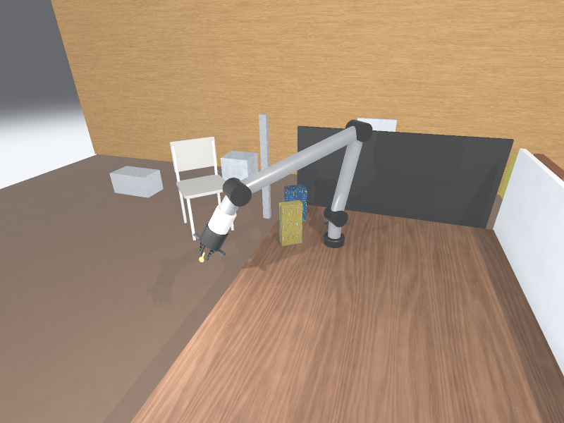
Q: What's the distance between point (182, 323) and point (376, 158) (feet)? Answer in a sentence.
A: Point (182, 323) and point (376, 158) are 5.2 feet apart.
Q: Point (333, 200) to the box at (290, 222), how far (feet)? Answer in a sentence.
A: The box at (290, 222) lies at a distance from point (333, 200) of about 0.6 feet.
Q: Between the box at (290, 222) and point (298, 353), which is nearer the lens? Answer in a sentence.
A: Of point (298, 353) and the box at (290, 222), nearest the camera position is point (298, 353).
Q: Point (333, 200) is it farther from camera than point (354, 213)? Return a boolean.
A: false
Q: What's the depth of point (376, 158) in this frame (feet)? Answer in a sentence.
A: In this image, the depth of point (376, 158) is roughly 5.3 feet.
